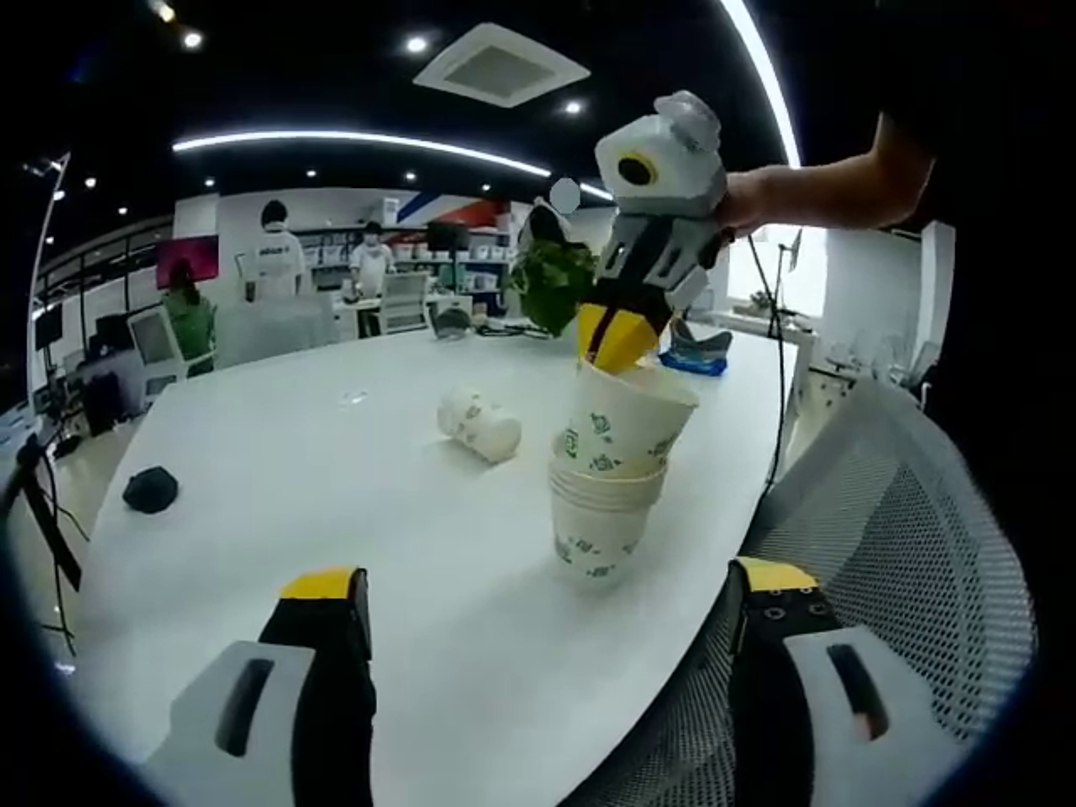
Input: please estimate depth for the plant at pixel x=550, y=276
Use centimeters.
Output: Approximately 82.8 centimeters.
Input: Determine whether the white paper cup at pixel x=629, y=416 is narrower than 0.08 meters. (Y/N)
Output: Y.
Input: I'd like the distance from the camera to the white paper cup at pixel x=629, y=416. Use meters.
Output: Approximately 0.170 meters.
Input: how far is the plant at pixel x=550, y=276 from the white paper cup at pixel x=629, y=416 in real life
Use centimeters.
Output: Approximately 72.9 centimeters.
